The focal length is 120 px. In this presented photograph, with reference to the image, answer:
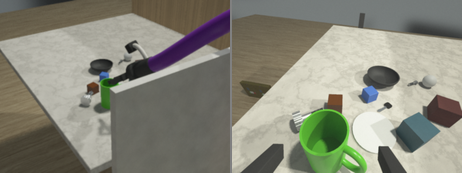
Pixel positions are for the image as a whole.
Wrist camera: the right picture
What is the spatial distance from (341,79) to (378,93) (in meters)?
0.13

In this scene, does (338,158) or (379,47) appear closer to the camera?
(338,158)

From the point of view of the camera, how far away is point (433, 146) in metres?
0.24

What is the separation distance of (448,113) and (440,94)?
0.14 m

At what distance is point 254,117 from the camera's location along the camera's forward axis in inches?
10.47

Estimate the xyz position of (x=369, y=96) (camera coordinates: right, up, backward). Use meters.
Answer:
(0.057, -0.024, -0.299)

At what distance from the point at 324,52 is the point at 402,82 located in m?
0.35

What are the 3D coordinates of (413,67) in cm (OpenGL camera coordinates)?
(27.4, 7.9, -48.3)

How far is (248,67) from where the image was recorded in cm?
196.3

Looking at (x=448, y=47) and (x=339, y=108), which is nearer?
(x=339, y=108)

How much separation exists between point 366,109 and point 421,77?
276mm

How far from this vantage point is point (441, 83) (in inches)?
16.24

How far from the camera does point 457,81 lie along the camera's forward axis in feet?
1.41

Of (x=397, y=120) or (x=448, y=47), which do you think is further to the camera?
(x=448, y=47)

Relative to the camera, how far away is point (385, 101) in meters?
0.33

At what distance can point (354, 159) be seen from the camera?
0.15 meters

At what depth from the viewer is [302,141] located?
144mm

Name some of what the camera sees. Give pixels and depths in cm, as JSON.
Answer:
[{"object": "mug", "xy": [327, 139], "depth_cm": 23.6}, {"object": "bolt", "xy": [300, 119], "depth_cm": 23.2}, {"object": "key", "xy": [386, 106], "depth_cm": 31.2}, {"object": "coaster", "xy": [373, 131], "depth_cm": 25.5}, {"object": "block", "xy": [335, 102], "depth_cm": 26.9}, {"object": "cube", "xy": [416, 131], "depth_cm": 21.4}]
